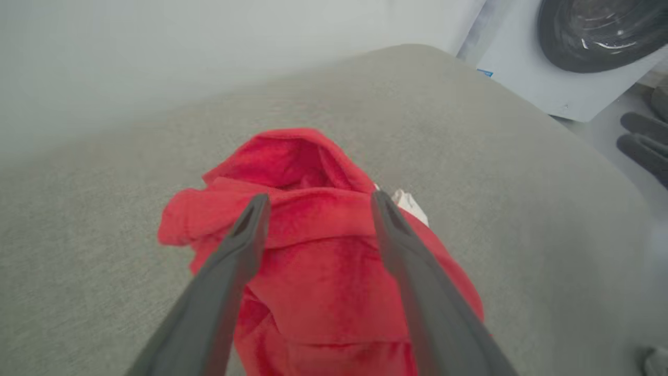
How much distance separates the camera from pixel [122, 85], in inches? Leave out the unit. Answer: 15.2
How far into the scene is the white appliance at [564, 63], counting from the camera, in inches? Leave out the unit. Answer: 32.1
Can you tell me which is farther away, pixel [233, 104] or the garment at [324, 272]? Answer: pixel [233, 104]
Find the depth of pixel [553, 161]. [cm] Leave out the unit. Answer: 34.5
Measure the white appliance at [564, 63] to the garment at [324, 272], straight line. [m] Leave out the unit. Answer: 1.133
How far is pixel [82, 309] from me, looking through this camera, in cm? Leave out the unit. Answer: 16.5
